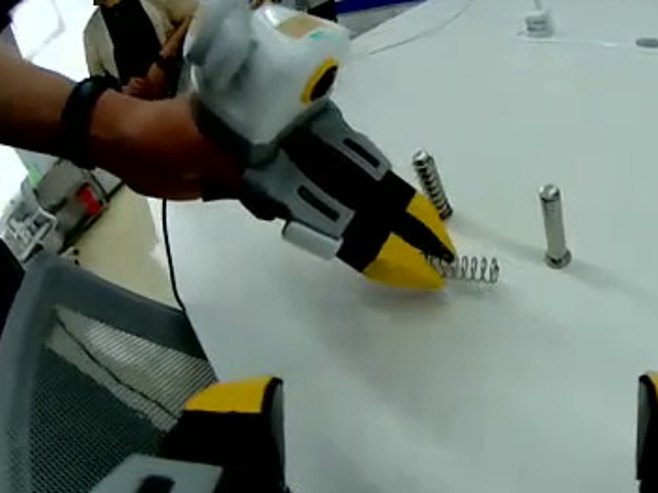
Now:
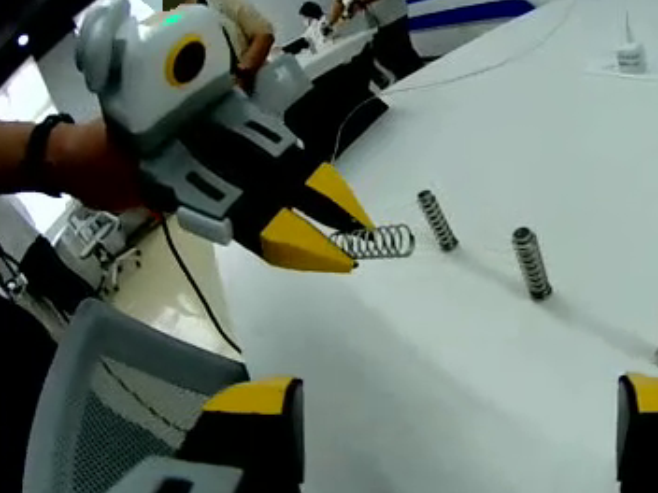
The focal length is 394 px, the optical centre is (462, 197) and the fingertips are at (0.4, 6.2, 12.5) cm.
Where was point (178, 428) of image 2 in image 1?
[122, 380]
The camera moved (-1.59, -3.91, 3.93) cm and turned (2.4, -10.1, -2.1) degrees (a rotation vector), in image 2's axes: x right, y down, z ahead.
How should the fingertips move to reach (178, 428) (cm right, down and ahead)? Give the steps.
In image 1: (122, 380)
Lens distortion: too large to triangulate
Depth ≈ 19.9 cm
Right of the camera ≈ -21.3 cm
Down from the camera ≈ 17.4 cm
From the fingertips = (right, down, depth) - fingertips = (-21.3, 17.4, 19.9) - (0.4, 6.2, 12.5) = (-21.7, 11.2, 7.4) cm
Is that point where the fingertips would close? no
